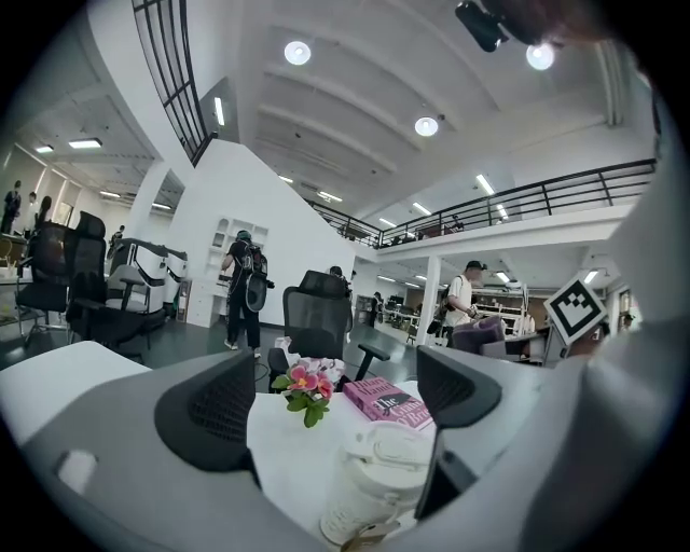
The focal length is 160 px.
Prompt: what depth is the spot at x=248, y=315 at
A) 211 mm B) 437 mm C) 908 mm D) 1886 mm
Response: D

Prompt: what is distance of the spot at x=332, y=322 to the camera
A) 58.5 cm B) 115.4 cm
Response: B

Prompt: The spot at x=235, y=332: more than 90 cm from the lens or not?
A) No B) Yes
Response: B

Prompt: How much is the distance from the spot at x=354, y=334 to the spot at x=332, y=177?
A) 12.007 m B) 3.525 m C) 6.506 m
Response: C

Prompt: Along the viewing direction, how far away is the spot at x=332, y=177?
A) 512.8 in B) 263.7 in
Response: B

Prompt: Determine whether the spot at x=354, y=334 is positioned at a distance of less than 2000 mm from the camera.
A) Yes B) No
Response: B

